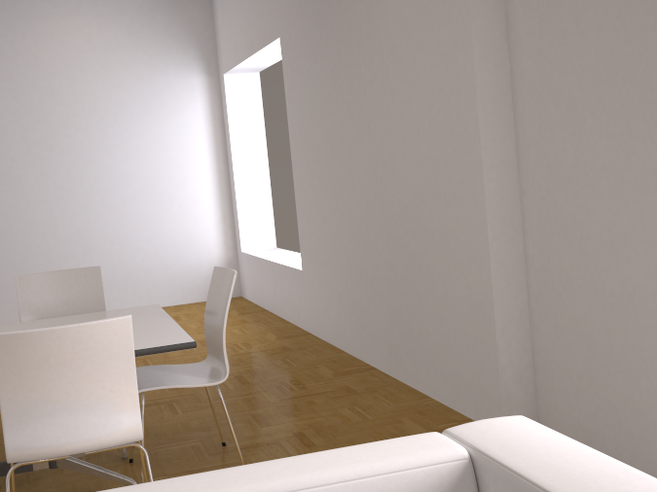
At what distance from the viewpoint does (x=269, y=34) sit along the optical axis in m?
7.32

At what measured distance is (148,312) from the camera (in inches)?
170

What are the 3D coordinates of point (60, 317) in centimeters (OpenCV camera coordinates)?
(-139, 37, 443)

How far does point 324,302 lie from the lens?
22.0ft

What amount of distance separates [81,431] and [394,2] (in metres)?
2.97

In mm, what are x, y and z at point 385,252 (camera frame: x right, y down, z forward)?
(353, 38, 5375)

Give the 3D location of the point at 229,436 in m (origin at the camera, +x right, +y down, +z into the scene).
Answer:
(-0.53, 1.01, 4.57)

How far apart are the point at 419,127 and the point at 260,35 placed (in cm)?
333

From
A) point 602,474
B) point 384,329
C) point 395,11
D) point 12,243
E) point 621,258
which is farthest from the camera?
point 12,243

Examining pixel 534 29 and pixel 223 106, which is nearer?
pixel 534 29

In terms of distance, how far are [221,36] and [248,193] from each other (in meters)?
1.71

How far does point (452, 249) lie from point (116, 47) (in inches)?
229

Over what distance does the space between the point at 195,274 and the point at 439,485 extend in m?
8.14

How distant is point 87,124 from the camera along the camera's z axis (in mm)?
9023

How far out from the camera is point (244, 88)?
931cm

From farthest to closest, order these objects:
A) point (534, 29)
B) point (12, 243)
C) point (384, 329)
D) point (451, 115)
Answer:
point (12, 243) > point (384, 329) > point (451, 115) > point (534, 29)

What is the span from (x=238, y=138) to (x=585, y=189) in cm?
609

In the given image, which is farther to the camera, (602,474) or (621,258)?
(621,258)

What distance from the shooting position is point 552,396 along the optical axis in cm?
410

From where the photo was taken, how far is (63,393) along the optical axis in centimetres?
295

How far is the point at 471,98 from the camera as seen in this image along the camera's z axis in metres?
4.11

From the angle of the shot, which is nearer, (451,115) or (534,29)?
(534,29)

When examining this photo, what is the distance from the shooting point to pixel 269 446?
4.34 m
